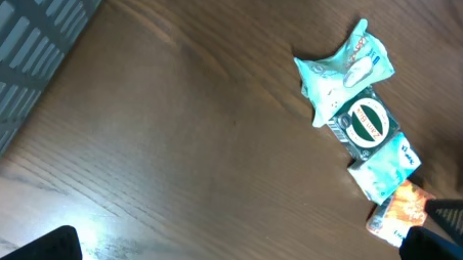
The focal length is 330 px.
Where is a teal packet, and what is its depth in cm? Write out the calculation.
Pixel: (336, 76)
Edge pixels: (303, 94), (384, 48)
Size in pixels = sqrt((384 - 303)^2 + (94 - 48)^2) = 93 px
Actual size: about 10.5 cm
Depth = focal length * actual size / size in pixels = 330 * 10.5 / 93 = 37.3 cm
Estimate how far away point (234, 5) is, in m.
0.364
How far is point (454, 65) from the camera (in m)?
0.435
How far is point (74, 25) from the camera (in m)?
0.285
